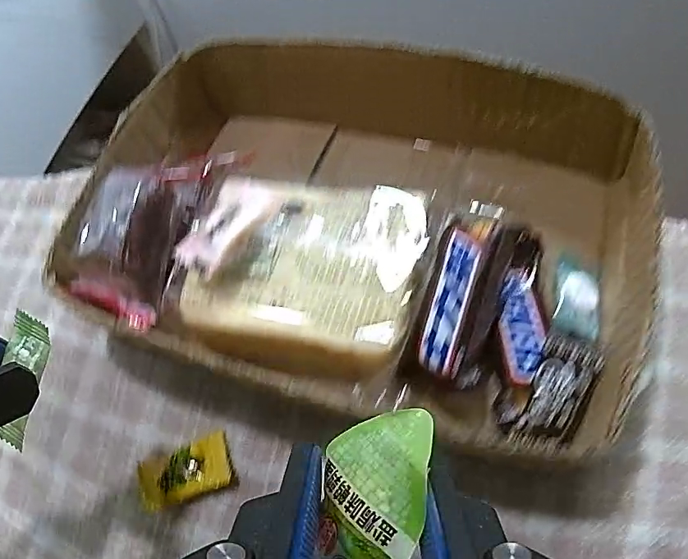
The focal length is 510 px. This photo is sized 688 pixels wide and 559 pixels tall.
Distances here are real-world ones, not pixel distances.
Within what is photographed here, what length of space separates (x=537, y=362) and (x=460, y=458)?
53 mm

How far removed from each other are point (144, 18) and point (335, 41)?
23.89 inches

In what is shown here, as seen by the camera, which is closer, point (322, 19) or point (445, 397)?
point (445, 397)

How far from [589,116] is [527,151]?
0.137ft

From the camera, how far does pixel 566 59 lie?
0.60 metres

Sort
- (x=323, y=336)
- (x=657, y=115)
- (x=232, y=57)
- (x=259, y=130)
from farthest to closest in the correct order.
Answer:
(x=657, y=115)
(x=259, y=130)
(x=232, y=57)
(x=323, y=336)

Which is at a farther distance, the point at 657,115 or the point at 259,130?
the point at 657,115

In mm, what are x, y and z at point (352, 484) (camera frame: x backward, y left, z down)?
(-98, -2, 42)

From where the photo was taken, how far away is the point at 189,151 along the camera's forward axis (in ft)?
0.98

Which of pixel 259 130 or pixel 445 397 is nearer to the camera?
pixel 445 397

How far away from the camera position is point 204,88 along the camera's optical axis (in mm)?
294

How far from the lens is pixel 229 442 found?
22.5 cm

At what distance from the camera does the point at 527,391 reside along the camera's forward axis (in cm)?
18.8

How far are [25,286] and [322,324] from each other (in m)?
0.24

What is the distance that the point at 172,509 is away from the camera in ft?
0.70

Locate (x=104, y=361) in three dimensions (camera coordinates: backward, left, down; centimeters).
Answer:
(-25.9, 13.5, 4.3)

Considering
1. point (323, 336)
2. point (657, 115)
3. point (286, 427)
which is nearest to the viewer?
point (323, 336)

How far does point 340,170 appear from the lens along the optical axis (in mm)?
280

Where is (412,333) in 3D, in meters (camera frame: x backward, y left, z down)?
(-0.202, -0.028, 0.022)

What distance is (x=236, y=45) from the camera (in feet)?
0.87

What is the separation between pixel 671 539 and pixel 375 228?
0.19m

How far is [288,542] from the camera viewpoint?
79 mm

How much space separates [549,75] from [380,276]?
0.414 feet
